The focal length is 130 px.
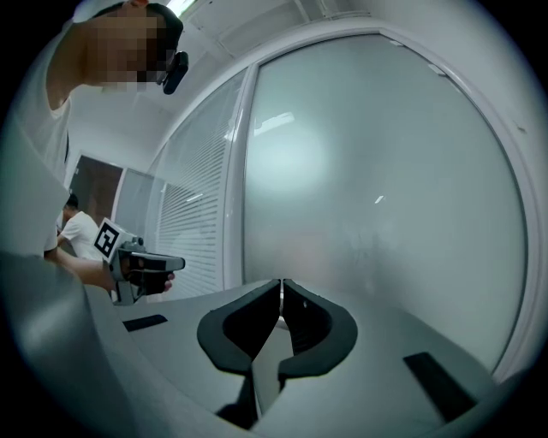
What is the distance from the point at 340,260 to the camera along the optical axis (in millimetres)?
242

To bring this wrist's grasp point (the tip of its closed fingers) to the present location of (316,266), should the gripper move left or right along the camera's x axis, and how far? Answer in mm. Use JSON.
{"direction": "right", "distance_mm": 93}

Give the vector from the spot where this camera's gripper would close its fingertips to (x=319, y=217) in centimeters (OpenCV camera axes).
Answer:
(10.3, -5.2, 17.0)

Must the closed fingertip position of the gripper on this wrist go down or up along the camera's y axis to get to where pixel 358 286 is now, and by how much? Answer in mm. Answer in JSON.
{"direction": "down", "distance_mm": 86}

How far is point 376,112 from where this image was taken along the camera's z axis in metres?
0.24

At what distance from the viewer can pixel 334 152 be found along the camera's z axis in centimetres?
28.3

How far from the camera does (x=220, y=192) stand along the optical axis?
0.38 m

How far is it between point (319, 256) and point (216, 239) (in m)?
0.28

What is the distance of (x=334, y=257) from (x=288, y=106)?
0.50 meters

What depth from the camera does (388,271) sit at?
0.19 metres

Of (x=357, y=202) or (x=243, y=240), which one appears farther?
(x=243, y=240)

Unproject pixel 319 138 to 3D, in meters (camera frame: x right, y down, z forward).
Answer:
(0.117, -0.212, 0.306)

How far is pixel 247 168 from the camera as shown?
0.40 m

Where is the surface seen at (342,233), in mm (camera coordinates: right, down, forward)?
(136, 33, 250)

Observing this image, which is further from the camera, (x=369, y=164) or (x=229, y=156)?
(x=229, y=156)

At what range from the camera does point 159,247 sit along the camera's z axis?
612 millimetres

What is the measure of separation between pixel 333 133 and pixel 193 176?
1.859ft

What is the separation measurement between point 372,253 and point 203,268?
1.517 feet

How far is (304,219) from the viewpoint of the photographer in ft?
0.96

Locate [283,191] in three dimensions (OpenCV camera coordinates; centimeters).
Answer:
(1.9, -6.7, 32.7)

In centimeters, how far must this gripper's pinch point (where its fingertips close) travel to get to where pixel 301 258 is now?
18.8

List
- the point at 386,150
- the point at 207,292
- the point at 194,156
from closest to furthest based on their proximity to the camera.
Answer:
the point at 386,150 → the point at 207,292 → the point at 194,156

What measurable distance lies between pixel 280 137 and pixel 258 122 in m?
0.15

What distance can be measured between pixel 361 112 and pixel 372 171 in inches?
7.62

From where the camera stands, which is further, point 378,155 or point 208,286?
point 208,286

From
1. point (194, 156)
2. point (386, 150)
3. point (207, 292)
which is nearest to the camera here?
point (386, 150)

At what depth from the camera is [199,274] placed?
0.38 meters
